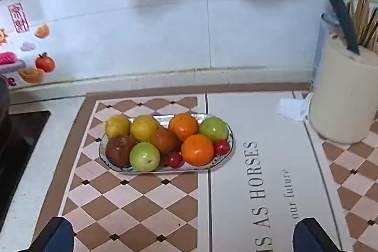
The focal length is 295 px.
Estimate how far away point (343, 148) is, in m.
0.576
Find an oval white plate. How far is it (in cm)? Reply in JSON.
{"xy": [227, 156], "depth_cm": 55.8}
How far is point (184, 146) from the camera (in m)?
0.560
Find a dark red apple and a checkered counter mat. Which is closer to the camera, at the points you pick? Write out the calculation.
Dark red apple: pixel (121, 149), depth ≈ 55.3 cm
Checkered counter mat: pixel (132, 244), depth ≈ 47.7 cm
Comparison: 47.7 < 55.3
Closer: checkered counter mat
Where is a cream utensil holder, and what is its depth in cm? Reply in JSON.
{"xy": [349, 96], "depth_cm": 50.5}
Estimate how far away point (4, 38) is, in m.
0.662
